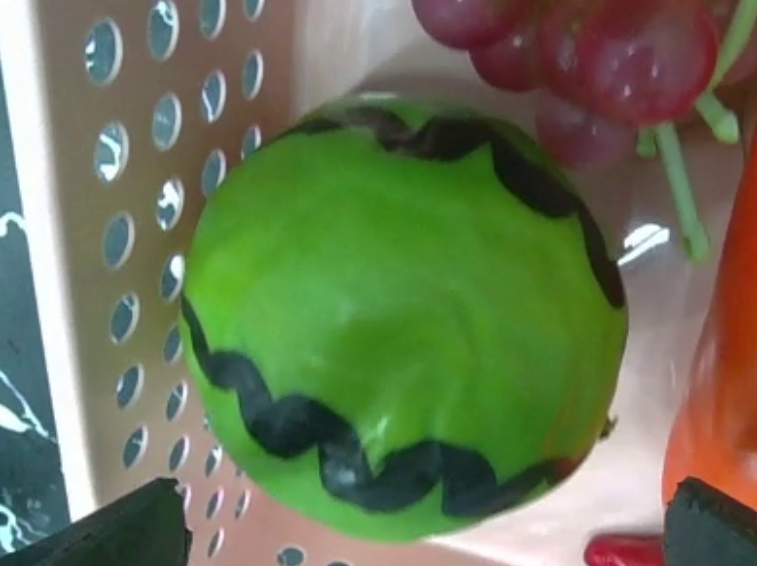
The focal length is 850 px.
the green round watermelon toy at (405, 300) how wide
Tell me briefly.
Probably around 7.1cm.

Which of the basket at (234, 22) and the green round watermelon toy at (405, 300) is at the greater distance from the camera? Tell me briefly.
The basket is farther.

